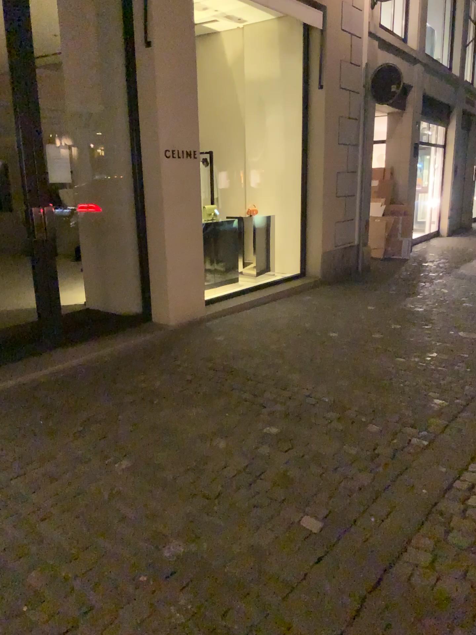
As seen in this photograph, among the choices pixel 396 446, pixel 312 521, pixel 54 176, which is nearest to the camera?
pixel 312 521

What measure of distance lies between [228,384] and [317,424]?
0.86m

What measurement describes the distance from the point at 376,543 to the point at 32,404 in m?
2.40

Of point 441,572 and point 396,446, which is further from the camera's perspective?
point 396,446

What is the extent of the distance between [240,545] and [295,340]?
2.88m

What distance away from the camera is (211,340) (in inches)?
194

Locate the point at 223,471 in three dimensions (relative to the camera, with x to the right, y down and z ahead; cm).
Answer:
(-7, 85, 277)

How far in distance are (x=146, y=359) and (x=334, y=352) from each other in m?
1.63

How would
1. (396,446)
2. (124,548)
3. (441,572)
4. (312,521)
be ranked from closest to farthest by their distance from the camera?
(441,572), (124,548), (312,521), (396,446)

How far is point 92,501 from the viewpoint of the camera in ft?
8.18

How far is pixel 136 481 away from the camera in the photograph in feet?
8.74

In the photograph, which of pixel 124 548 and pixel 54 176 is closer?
pixel 124 548

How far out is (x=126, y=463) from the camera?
2.83 meters

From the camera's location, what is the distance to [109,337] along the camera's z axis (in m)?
4.80

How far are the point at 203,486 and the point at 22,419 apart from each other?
4.58 ft

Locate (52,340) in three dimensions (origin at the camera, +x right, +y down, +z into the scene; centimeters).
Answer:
(-155, 25, 441)

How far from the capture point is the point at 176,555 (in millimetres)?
2145

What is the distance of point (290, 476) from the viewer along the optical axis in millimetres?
2725

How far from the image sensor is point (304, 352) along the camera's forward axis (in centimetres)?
460

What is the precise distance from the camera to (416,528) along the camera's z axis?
7.54ft

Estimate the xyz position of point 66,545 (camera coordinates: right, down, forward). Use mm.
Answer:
(-708, 979, 2189)

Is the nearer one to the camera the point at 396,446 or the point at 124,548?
the point at 124,548

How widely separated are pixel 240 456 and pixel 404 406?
1.29m
